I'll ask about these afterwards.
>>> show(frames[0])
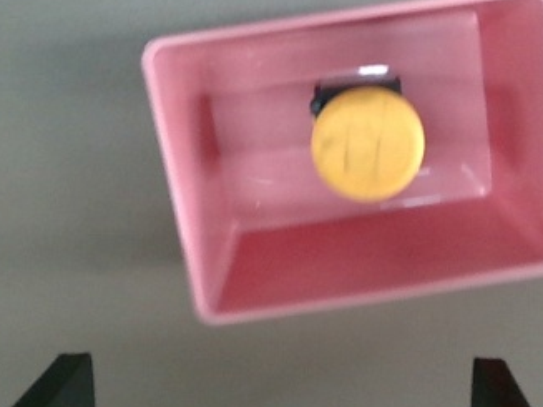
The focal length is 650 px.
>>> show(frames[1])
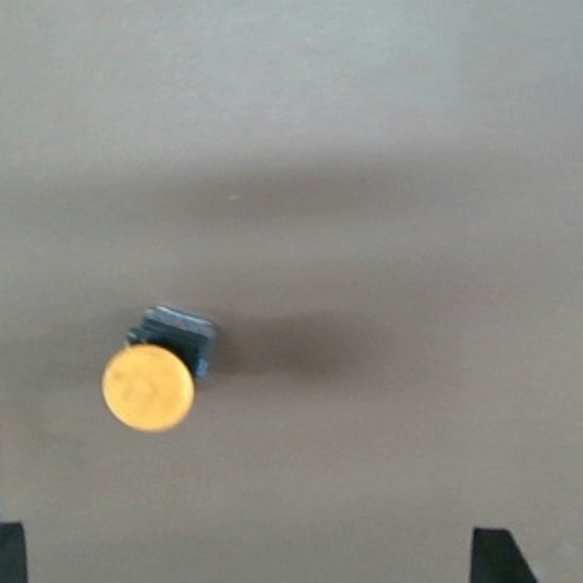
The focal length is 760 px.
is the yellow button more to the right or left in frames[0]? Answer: right
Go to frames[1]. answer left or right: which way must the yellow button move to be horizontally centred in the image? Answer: right
